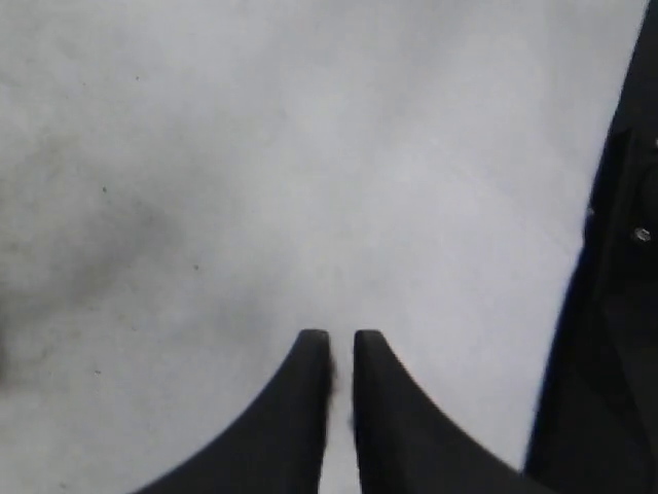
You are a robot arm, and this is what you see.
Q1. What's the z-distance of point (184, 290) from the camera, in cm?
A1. 19.1 cm

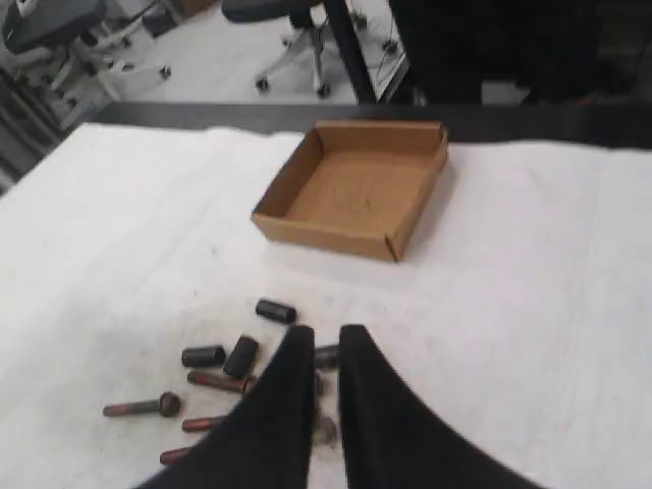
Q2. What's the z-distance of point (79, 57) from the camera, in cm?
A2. 267.5 cm

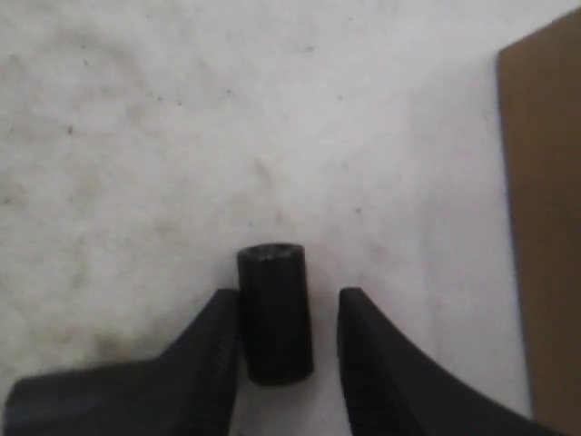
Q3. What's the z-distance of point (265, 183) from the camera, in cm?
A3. 12.2 cm

